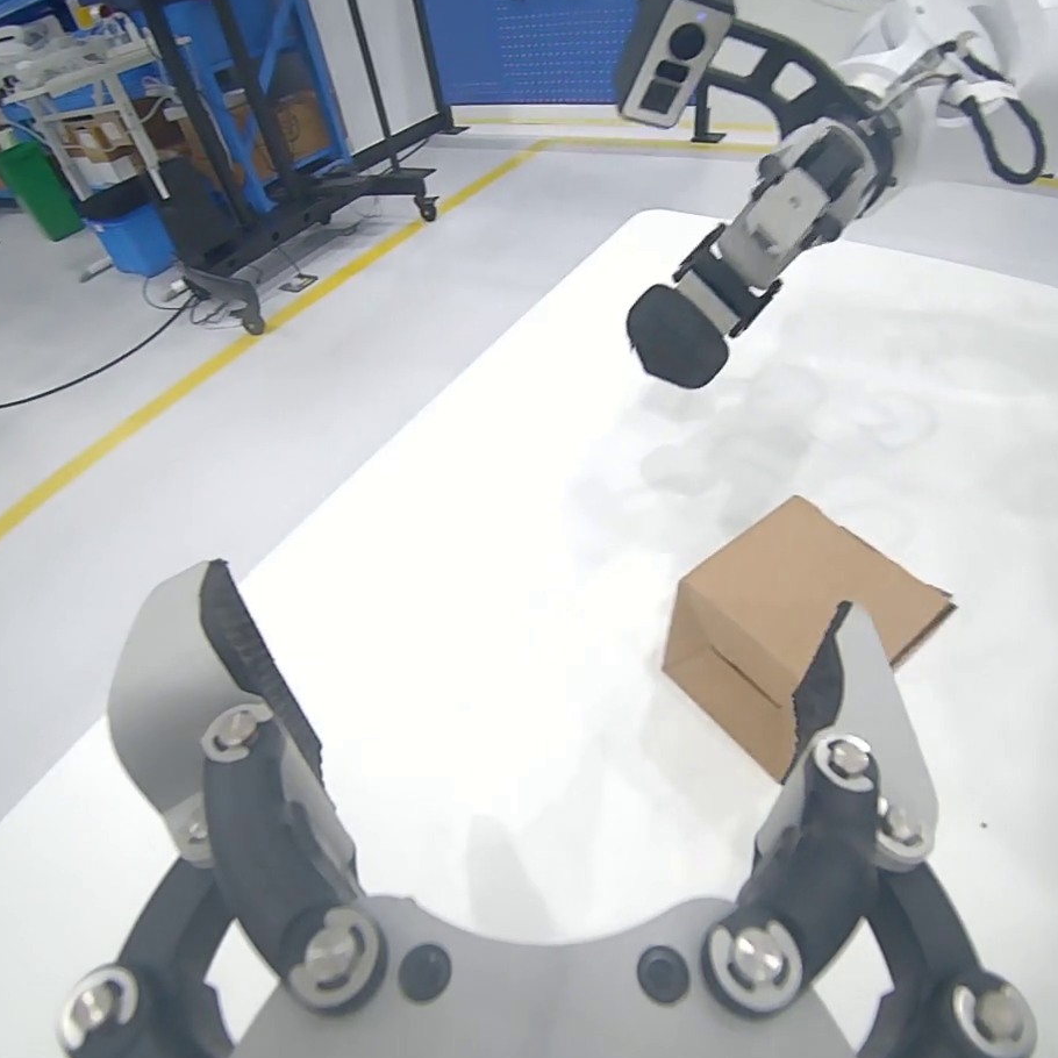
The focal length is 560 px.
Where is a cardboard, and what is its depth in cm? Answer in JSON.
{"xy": [752, 616], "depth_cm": 22.9}
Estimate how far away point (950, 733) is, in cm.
27.1
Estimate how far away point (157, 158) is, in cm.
195.3
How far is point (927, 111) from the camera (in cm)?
26.7
